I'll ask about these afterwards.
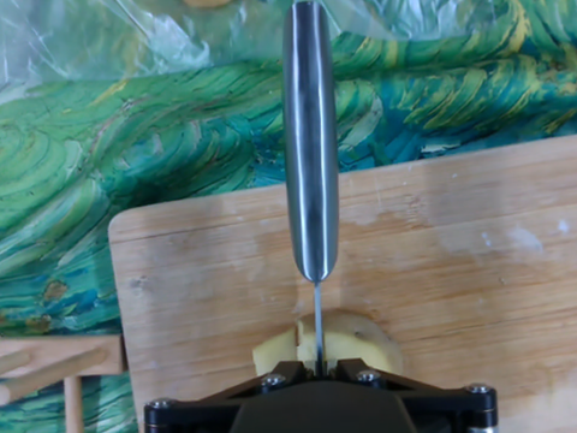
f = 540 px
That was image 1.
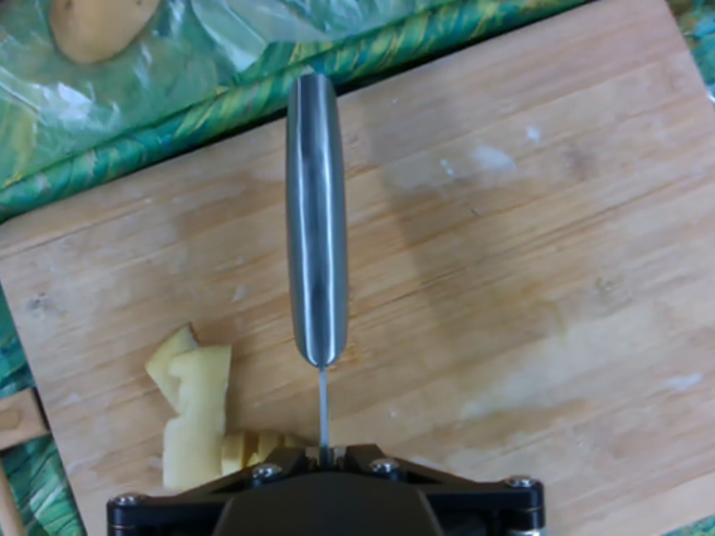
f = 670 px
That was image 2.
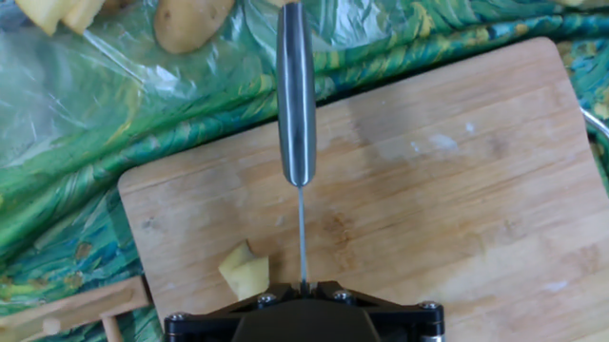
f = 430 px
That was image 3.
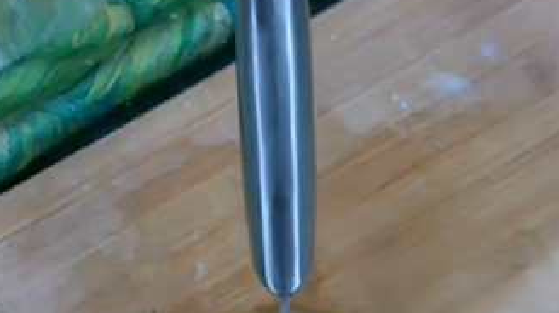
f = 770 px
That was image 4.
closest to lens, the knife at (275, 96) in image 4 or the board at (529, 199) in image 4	the knife
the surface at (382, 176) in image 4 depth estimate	31 cm
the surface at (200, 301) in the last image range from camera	31 cm
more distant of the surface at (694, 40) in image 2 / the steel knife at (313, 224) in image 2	the surface at (694, 40) in image 2
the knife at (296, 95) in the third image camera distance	17 cm
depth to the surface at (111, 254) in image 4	32 cm
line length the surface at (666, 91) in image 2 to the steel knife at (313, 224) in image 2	21 cm
